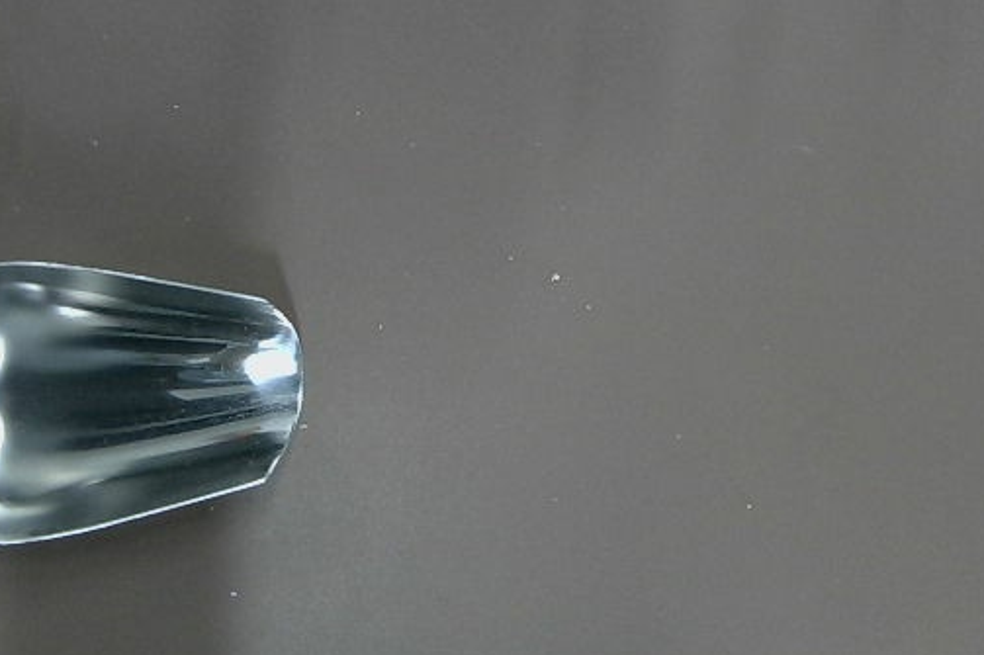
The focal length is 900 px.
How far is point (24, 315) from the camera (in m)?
0.319
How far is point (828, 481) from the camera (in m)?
0.361
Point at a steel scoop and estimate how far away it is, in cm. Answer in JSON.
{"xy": [83, 397], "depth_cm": 32.7}
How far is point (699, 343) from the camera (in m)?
0.357
